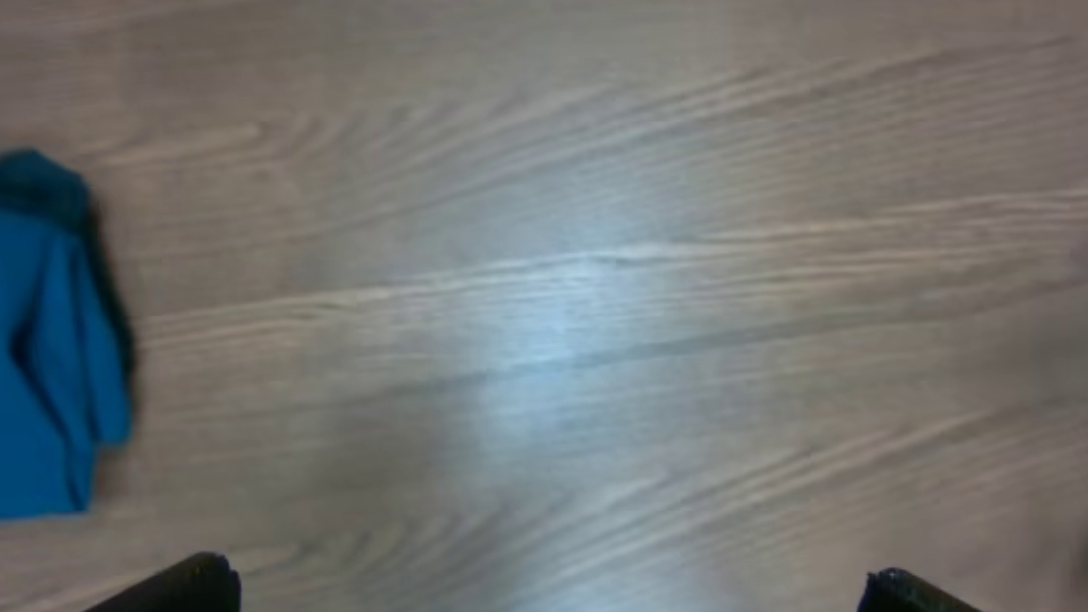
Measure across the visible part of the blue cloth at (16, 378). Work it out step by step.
Real size ≈ 21.2 cm
Edge pixels: (16, 155), (16, 515)
Size in the image = 515 − 155 = 360 px
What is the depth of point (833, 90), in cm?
50.1
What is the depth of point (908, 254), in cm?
49.9
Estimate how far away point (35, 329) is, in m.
0.35
